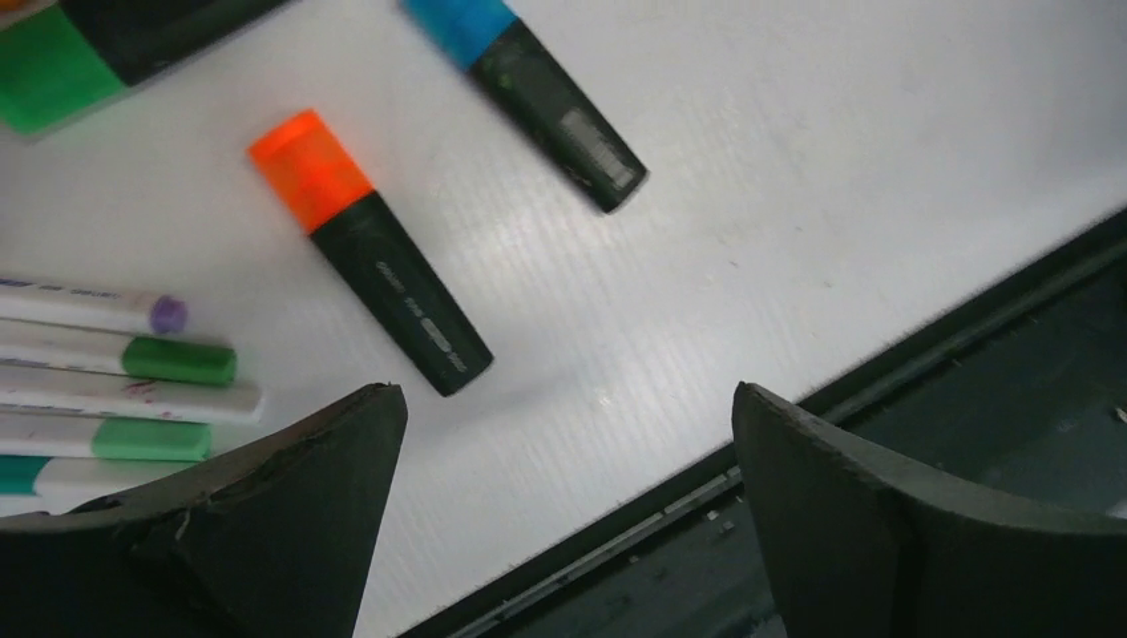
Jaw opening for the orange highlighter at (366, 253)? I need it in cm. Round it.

3 cm

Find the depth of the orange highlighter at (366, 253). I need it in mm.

192 mm

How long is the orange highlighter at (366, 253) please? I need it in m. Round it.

0.11 m

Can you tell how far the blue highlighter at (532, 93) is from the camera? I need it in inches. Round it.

8 in

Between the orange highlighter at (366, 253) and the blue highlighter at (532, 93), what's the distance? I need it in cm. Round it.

8 cm

